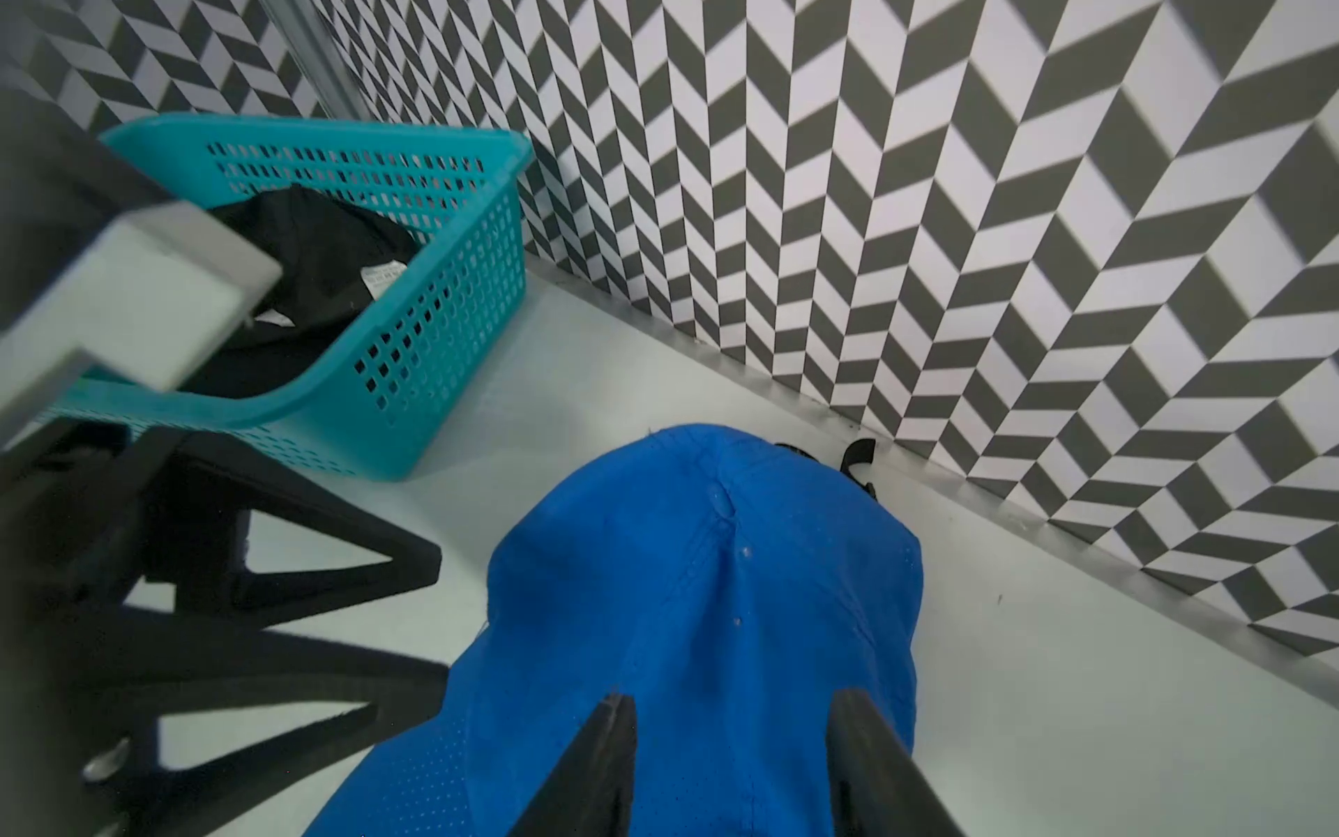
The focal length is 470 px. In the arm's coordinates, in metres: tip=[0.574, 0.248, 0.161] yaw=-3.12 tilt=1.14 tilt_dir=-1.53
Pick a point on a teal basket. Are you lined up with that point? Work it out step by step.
Teal basket: pixel (356, 416)
Where the gripper would land if it went straight down: (712, 777)
Gap right in the image ≈ -0.203 m
Gap up in the image ≈ 0.154 m
Image right, in the arm's axes = (cos(yaw), sin(yaw)) = (cos(-3.12), sin(-3.12)) = (-1.000, -0.022)
Image up, in the arm's axes = (-sin(yaw), cos(yaw)) = (0.022, -1.000)
Move = gap right × image right + gap up × image up = -0.203 × (-1.000, -0.022) + 0.154 × (0.022, -1.000) = (0.206, -0.150) m
Target = tip + move = (0.574, 0.248) + (0.206, -0.150) = (0.780, 0.098) m
Length of the move = √(0.206² + (-0.150)²) = 0.255 m
Lined up (within 0.02 m)? 0.255 ≥ 0.02, so no
